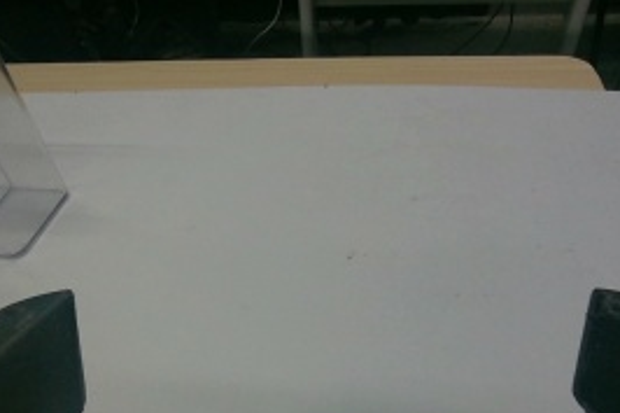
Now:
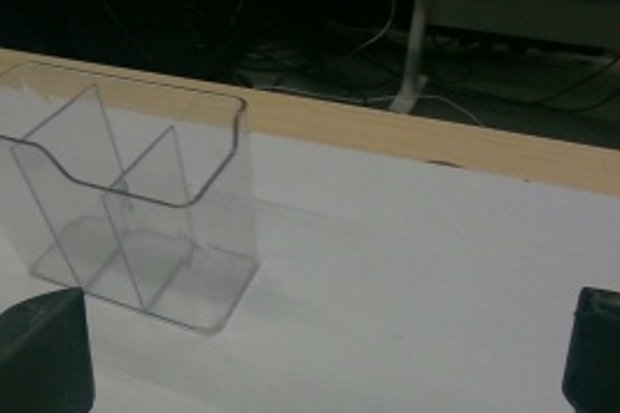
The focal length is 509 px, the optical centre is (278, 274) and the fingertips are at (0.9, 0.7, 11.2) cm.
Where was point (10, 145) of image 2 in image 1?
out of view
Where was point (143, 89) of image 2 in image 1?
out of view
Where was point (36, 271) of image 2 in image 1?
out of view
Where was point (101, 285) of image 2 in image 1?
out of view
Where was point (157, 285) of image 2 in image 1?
out of view
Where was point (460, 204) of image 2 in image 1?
[263, 116]
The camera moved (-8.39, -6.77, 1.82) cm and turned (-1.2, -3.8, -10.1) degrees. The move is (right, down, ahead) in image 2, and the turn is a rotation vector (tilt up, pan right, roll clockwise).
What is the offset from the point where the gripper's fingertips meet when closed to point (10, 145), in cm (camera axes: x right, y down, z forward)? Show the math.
In image 1: out of view, so can't triangulate
Estimated depth ≈ 21.4 cm
Right of the camera ≈ -11.4 cm
Down from the camera ≈ -5.5 cm
Offset = (right, down, depth) − fingertips = (-11.4, -5.5, 21.4) − (0.9, 0.7, 11.2) = (-12.3, -6.2, 10.2) cm
Is that point where the fingertips would close? no
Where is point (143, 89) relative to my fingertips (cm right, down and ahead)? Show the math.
In image 1: out of view, so can't triangulate
Estimated depth ≈ 23.9 cm
Right of the camera = (x − centre x) × depth / focal length = (143 − 278) × 23.9 / 509 = -6.3 cm
Down from the camera = (y − centre y) × depth / focal length = (89 − 274) × 23.9 / 509 = -8.7 cm
Offset = (right, down, depth) − fingertips = (-6.3, -8.7, 23.9) − (0.9, 0.7, 11.2) = (-7.2, -9.4, 12.7) cm
Is that point where the fingertips would close? no
